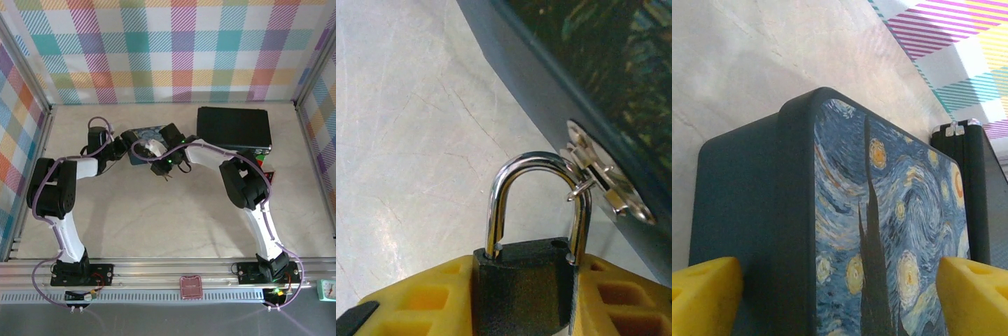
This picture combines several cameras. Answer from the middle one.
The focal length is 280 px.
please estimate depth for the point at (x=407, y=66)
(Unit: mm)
Approximately 137 millimeters.
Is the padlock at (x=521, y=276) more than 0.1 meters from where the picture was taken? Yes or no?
no
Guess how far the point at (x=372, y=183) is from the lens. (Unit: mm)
132 millimeters.
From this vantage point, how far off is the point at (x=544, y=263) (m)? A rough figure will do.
0.08 meters or so.
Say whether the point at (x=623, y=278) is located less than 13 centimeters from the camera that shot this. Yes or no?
yes
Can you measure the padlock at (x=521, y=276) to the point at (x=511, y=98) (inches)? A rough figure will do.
It's about 3 inches.
